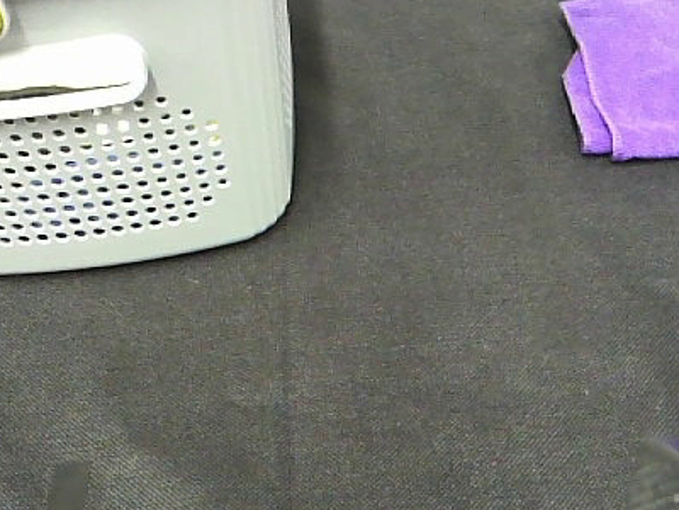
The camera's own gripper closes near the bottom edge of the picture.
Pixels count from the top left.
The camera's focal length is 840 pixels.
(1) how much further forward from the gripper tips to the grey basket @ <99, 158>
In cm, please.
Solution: 30.8 cm
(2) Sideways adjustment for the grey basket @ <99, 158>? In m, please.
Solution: 0.094 m left
